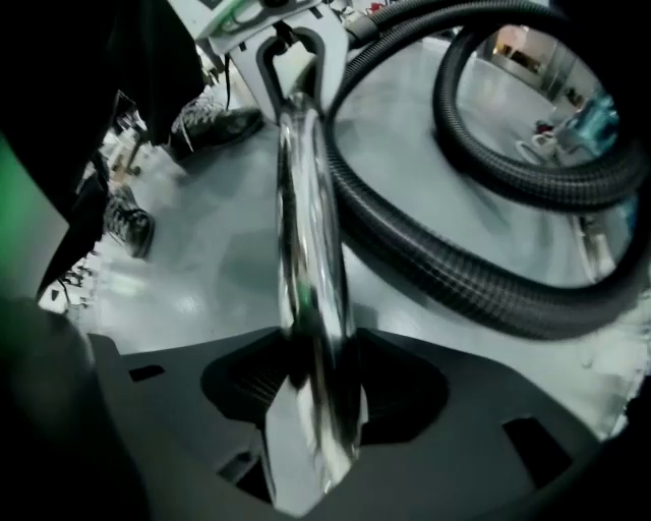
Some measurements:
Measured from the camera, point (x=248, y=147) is 222 mm away.
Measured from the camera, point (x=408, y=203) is 126 mm away.
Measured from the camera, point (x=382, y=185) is 138 mm away.
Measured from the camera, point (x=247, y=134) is 232 mm away.
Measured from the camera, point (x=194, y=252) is 171 mm away.
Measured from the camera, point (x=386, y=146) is 154 mm away.
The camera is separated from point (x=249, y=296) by 134 mm.
